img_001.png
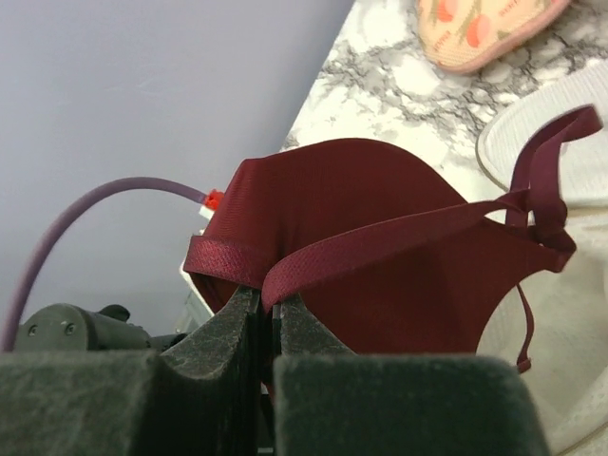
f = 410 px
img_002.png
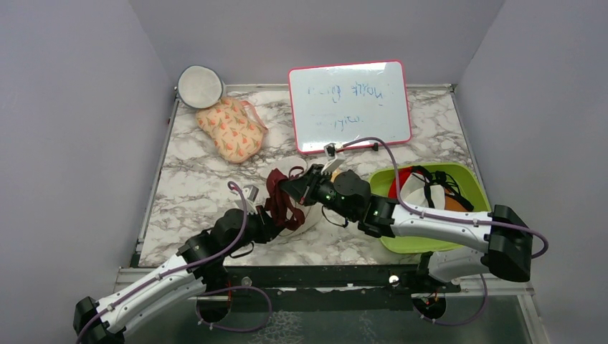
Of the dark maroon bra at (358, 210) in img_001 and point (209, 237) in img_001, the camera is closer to point (209, 237) in img_001.
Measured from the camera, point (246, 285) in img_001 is 12.5 centimeters away.
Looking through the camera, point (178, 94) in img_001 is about 56.9 centimeters away.
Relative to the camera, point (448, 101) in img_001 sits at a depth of 42.7 centimeters.
